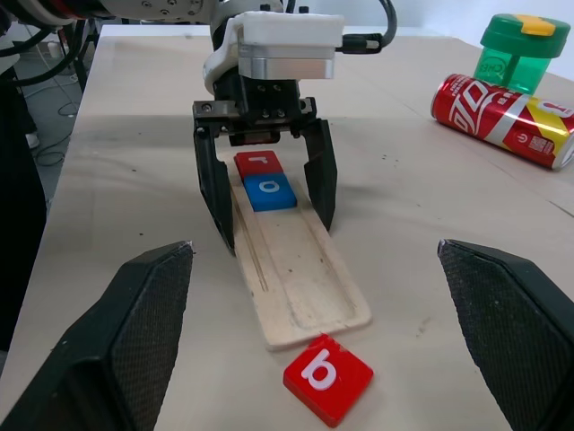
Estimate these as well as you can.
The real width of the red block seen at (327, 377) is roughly 3.0 cm.
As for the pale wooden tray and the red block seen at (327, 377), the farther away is the pale wooden tray.
